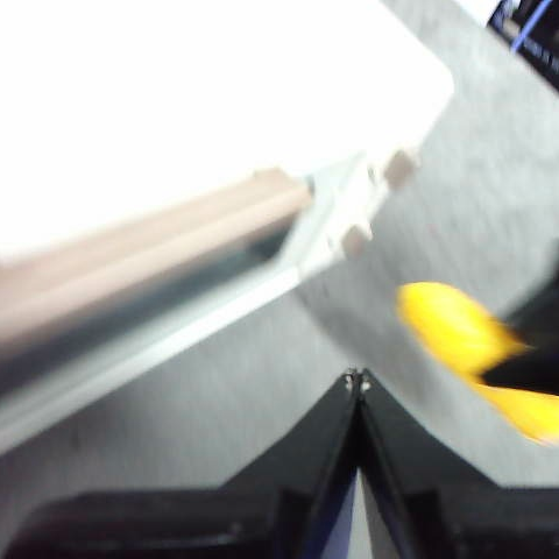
Is the corn at (454, 325) to your left, gripper-wise? Format: JSON
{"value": false}
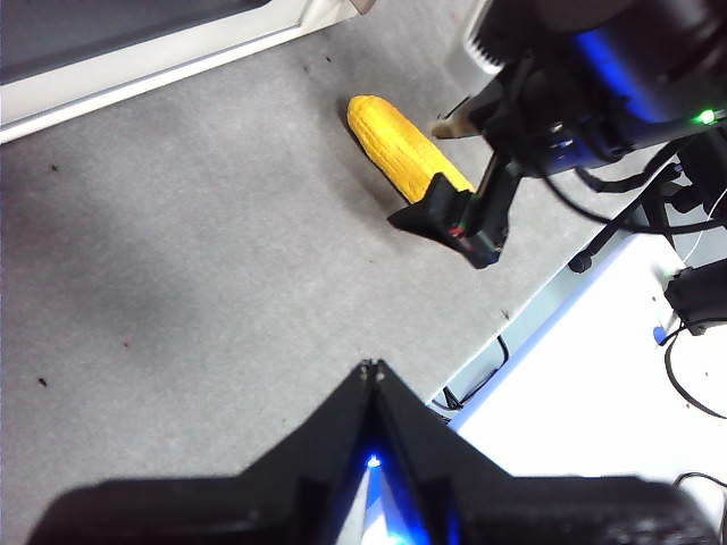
Is the corn at (392, 143) to your left, gripper-wise? Format: JSON
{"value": false}
